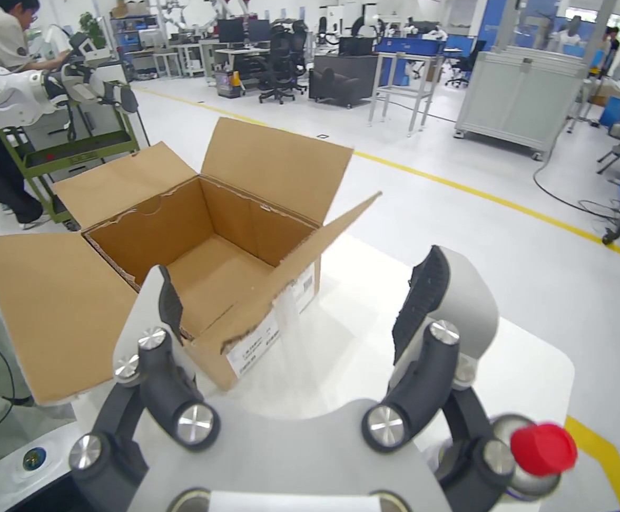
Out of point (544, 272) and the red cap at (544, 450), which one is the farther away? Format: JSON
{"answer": "point (544, 272)"}

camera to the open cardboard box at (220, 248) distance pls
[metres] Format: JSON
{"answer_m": 0.565}

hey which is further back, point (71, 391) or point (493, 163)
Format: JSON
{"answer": "point (493, 163)"}

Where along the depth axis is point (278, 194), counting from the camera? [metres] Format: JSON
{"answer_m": 0.408}

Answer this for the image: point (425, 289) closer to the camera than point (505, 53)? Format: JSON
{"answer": true}

